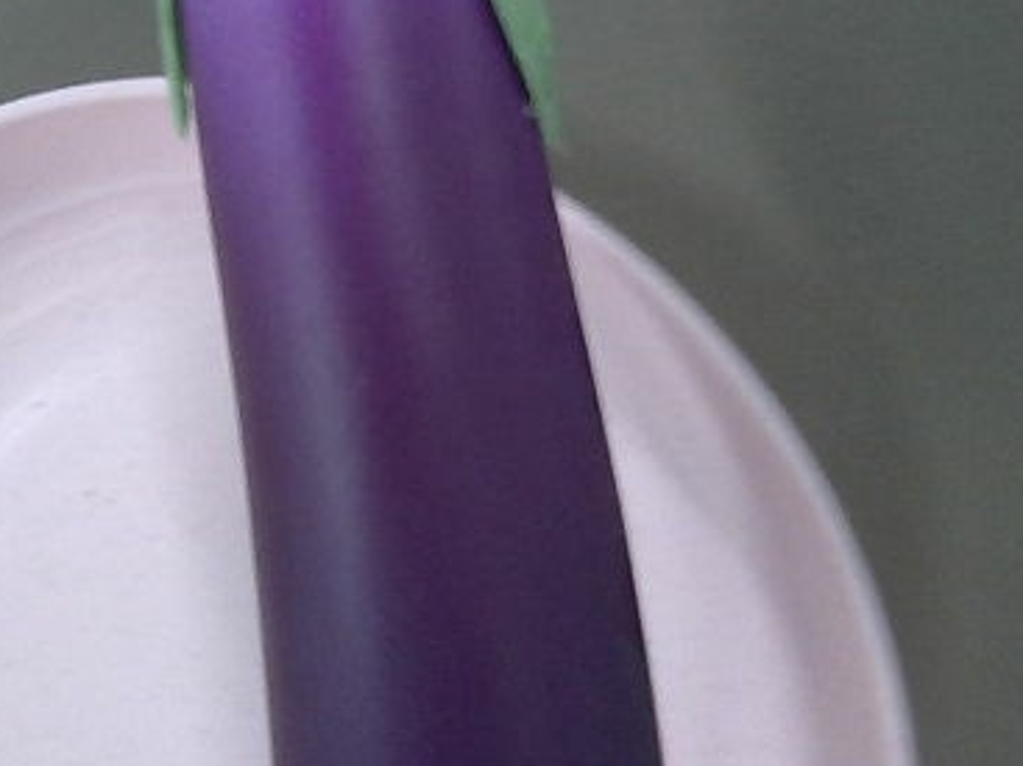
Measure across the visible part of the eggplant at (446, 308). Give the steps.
Actual size ≈ 2.7 cm
Endpoints: (229, 340), (571, 291)
Apparent size = sqrt((571 - 229)^2 + (340 - 291)^2) = 345 px
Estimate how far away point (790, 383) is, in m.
0.21
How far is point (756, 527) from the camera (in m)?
0.20
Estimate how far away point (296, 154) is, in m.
0.10
